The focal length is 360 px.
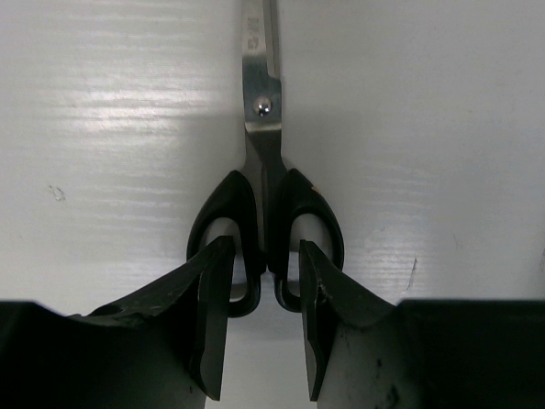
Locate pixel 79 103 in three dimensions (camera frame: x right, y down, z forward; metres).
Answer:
(-0.070, -0.037, 0.131)

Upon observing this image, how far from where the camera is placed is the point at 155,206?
14.6 cm

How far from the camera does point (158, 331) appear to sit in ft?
0.203

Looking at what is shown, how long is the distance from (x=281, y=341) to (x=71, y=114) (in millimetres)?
132

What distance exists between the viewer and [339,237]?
150 millimetres

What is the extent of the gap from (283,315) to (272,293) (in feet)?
0.045

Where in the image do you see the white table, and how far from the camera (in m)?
(443, 119), 0.142 m

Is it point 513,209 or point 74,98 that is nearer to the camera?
point 74,98

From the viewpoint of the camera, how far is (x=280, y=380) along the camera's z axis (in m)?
0.179

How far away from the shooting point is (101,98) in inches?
5.14

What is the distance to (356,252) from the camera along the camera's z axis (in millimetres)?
159

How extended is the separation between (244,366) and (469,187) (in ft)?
0.434

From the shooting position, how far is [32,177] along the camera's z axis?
0.138m

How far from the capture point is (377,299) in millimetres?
83

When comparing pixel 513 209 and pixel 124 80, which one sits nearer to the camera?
pixel 124 80

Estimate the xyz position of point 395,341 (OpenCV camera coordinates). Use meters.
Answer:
(0.013, 0.015, 0.038)

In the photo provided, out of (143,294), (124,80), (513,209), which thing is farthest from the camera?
(513,209)

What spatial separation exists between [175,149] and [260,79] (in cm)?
4.2
